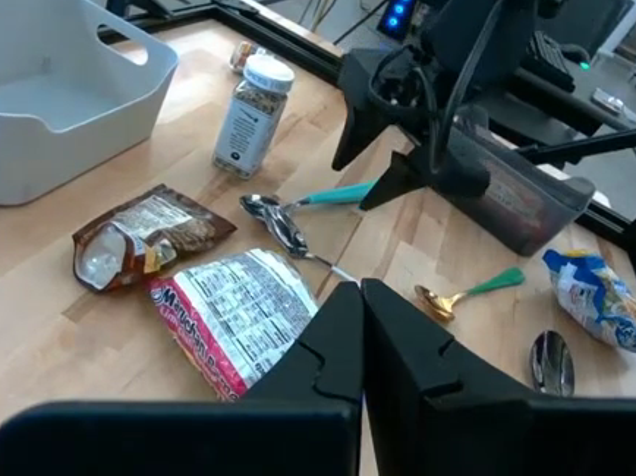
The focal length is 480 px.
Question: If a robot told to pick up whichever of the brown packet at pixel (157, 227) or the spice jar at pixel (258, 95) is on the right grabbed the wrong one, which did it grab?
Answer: the brown packet

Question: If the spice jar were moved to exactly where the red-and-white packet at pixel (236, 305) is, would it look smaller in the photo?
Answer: no

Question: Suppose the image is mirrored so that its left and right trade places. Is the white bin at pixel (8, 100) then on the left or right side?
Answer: right

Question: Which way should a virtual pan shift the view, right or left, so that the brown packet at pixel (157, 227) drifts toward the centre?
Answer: left

